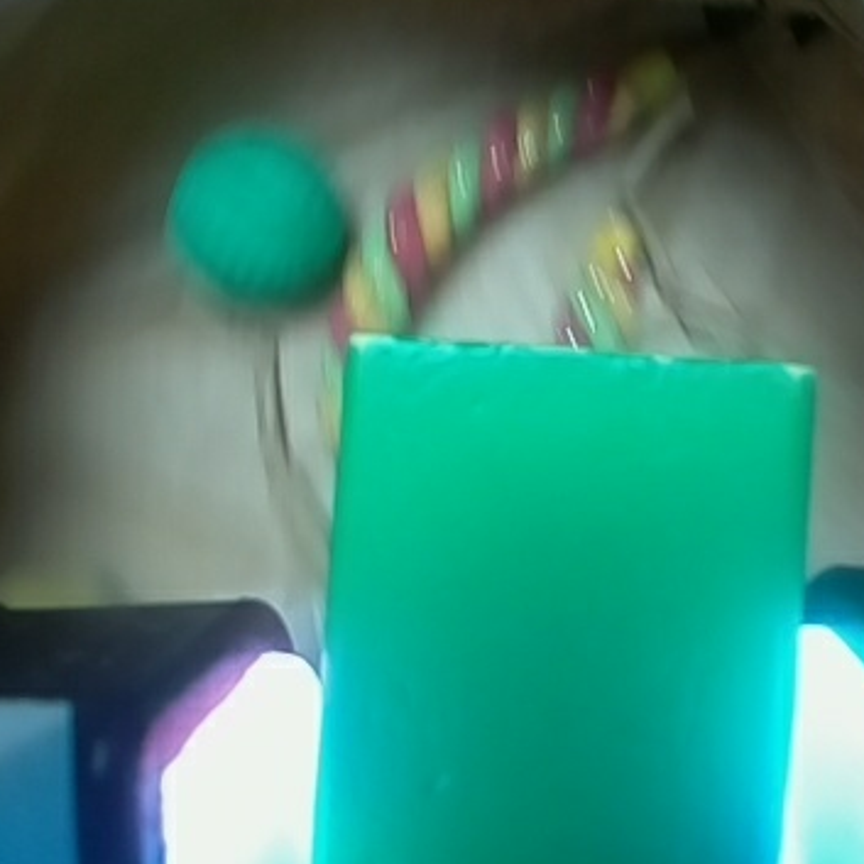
required jaw opening for the ball ... 0.044 meters
camera depth of the ball ... 0.199 meters
